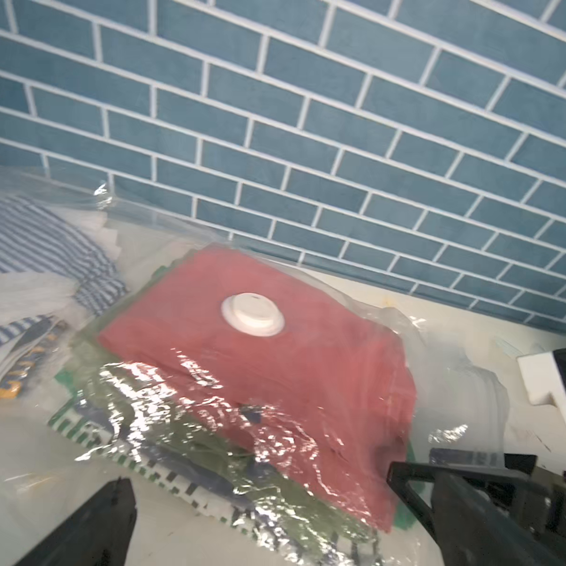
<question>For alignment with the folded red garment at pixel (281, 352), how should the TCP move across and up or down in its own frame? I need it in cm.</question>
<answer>0.1cm to the left, 7.4cm down</answer>
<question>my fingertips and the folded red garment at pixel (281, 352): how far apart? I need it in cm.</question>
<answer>16.7cm</answer>
